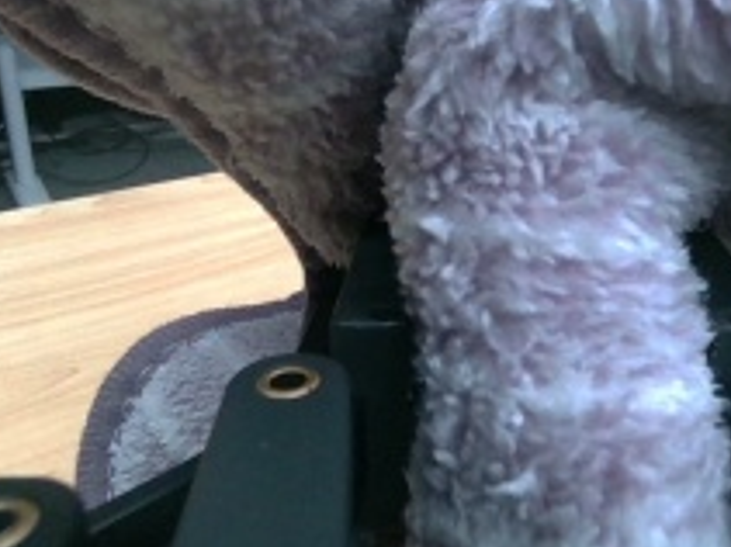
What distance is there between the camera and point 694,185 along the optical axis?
0.227 feet

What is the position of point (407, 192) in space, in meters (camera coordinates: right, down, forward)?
(0.004, -0.008, 0.070)

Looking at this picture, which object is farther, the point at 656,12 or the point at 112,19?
the point at 112,19

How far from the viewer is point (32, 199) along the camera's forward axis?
67.18 inches

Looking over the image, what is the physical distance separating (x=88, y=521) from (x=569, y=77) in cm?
5.5

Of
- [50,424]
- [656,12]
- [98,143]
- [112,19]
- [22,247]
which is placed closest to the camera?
[656,12]

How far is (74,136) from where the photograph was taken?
6.721 ft

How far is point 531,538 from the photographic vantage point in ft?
0.208

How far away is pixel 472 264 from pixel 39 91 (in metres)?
2.034

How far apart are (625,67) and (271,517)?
4.7cm

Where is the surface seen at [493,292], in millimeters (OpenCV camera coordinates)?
(11, 2, 66)

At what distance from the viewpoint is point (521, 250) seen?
0.065 meters

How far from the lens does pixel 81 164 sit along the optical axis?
1.930 metres

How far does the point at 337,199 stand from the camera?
0.096 meters

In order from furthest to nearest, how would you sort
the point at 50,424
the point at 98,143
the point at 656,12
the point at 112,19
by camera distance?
the point at 98,143 → the point at 50,424 → the point at 112,19 → the point at 656,12

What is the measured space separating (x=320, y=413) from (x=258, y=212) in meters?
0.447

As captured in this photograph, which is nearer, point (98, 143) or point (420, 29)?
point (420, 29)

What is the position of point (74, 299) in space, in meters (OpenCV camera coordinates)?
(-0.152, 0.013, 0.419)

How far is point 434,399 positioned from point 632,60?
36mm

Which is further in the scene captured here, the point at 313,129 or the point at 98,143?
the point at 98,143

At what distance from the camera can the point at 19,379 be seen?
0.365 m

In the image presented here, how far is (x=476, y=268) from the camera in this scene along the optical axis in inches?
2.61

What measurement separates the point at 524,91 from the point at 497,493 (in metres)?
0.035
